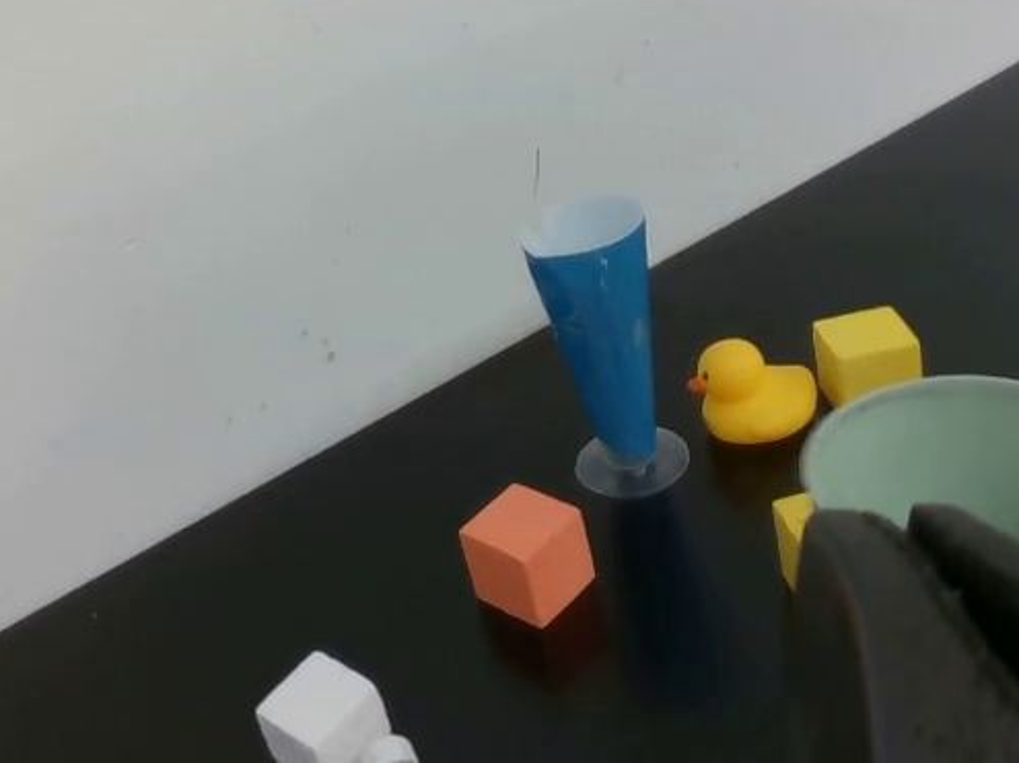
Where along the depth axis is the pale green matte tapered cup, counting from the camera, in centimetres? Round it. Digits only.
36
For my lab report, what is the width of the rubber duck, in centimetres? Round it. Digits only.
5
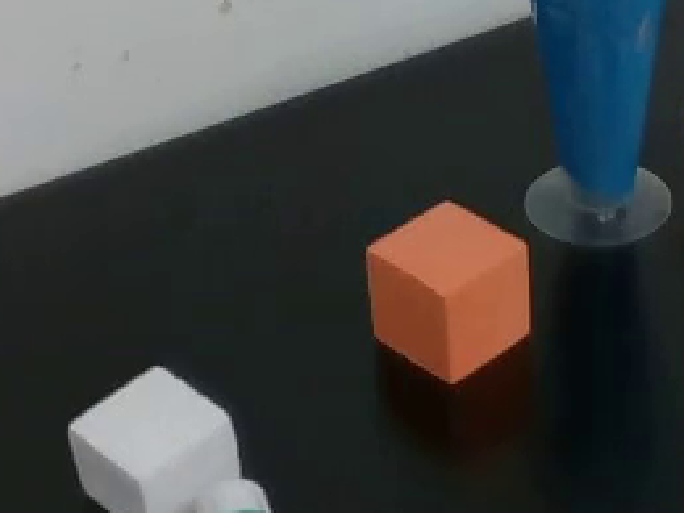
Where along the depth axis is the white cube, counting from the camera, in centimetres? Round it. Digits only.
45
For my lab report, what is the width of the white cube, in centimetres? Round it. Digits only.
4
